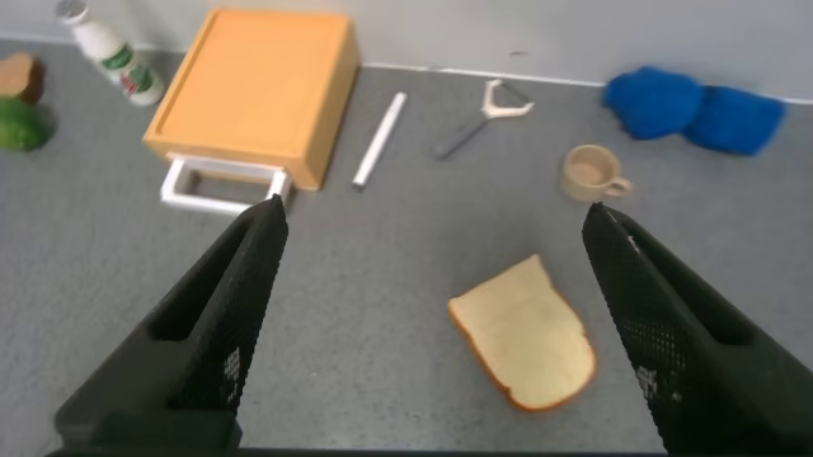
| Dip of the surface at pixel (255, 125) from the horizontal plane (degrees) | 1 |
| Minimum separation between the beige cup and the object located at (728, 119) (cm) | 9.6 |
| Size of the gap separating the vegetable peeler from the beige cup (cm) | 8.7 |
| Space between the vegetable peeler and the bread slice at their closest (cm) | 15.7 |
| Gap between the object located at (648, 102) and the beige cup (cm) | 5.3 |
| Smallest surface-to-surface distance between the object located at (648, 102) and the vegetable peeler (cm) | 8.1 |
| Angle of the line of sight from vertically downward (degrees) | 24 |
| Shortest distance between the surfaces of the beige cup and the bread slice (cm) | 8.4 |
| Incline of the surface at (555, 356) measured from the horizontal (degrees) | 1 |
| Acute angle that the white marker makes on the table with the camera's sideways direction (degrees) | 69 |
